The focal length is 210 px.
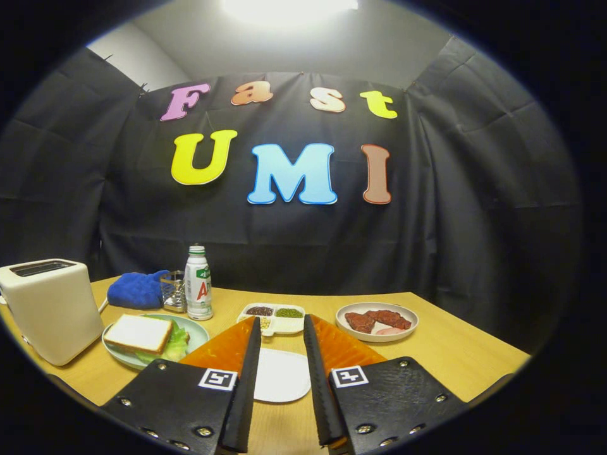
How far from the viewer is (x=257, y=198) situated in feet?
2.633

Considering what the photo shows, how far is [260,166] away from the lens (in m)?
0.811

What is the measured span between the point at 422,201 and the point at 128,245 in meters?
1.435

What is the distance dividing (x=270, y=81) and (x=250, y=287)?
47.95 inches

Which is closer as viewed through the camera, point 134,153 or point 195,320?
point 195,320

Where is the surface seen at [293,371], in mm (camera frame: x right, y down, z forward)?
(-9, 267, 258)

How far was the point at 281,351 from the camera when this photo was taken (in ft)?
1.027

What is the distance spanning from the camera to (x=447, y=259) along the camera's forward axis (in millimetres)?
780

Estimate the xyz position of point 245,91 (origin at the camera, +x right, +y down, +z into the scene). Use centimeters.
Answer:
(-28.7, -85.1, 84.9)

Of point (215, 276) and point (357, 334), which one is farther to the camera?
point (215, 276)

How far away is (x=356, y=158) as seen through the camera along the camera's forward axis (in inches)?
32.96

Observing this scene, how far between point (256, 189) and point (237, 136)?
0.319 m

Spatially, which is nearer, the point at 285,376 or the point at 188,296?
the point at 285,376

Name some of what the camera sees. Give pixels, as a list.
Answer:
- cream toaster (51, 308)

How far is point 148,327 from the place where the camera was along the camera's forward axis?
24.0 centimetres

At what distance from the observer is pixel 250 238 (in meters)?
0.796

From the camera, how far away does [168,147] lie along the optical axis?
31.19 inches

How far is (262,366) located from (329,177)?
2.517 ft
